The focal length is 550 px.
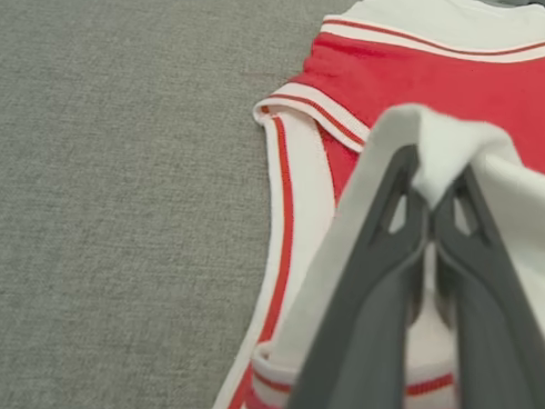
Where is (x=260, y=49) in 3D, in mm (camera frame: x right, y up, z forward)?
(-6, 76, 268)

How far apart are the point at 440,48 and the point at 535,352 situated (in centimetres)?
23.4

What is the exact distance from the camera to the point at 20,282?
18.6 centimetres

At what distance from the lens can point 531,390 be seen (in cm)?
5.8

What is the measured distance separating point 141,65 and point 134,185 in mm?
71

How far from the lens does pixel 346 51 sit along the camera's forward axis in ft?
0.85

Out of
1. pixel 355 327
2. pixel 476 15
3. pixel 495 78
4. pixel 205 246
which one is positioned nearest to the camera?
pixel 355 327

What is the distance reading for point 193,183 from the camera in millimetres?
210

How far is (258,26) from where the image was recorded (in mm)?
284

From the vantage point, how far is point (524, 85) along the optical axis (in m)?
0.25

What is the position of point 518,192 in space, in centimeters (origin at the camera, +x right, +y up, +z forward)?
(4.8, 0.2, 10.1)

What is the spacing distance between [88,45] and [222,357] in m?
0.16

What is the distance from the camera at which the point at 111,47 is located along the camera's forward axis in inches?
10.33

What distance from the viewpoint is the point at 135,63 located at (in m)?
0.26

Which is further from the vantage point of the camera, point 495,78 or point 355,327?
point 495,78

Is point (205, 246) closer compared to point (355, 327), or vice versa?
point (355, 327)

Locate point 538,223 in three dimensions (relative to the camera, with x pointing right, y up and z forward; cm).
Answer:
(5.4, -0.5, 10.5)

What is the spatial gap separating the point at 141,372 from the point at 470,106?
0.17 meters

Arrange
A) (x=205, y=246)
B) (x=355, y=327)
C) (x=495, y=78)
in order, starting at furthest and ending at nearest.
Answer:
(x=495, y=78), (x=205, y=246), (x=355, y=327)

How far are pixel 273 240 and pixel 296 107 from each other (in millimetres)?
61

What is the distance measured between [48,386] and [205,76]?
0.14m

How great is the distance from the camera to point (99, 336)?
0.17m
